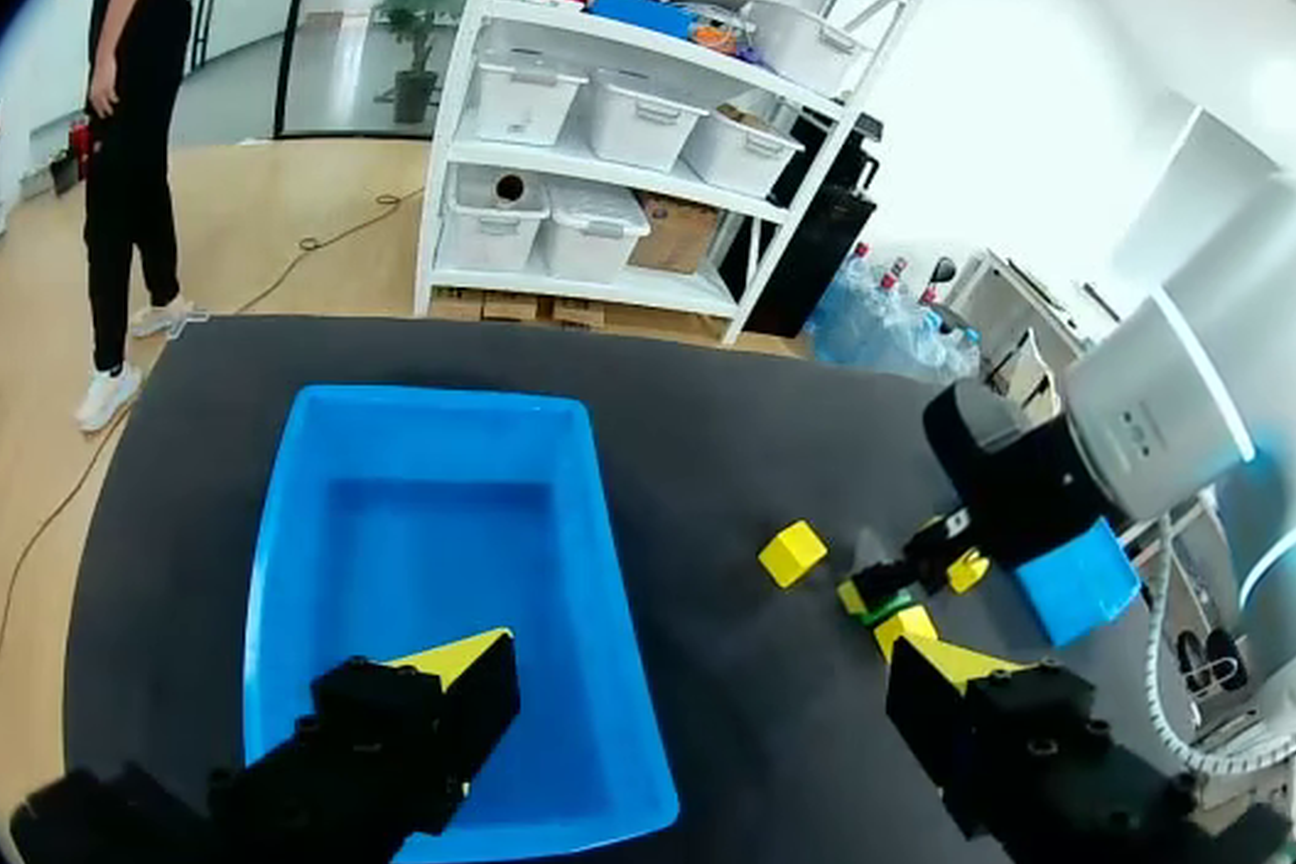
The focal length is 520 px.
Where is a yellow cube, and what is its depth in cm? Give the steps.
Pixel: (794, 548)
Edge pixels: (768, 573), (815, 533)
Size in pixels = √((815 − 768)² + (573 − 533)²) = 62 px
True size ≈ 4.3 cm
Distance from the camera = focal length × true size / size in pixels = 520 × 4.3 / 62 = 36.1 cm
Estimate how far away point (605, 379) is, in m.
0.420
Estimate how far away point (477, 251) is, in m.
1.329
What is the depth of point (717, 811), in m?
0.231
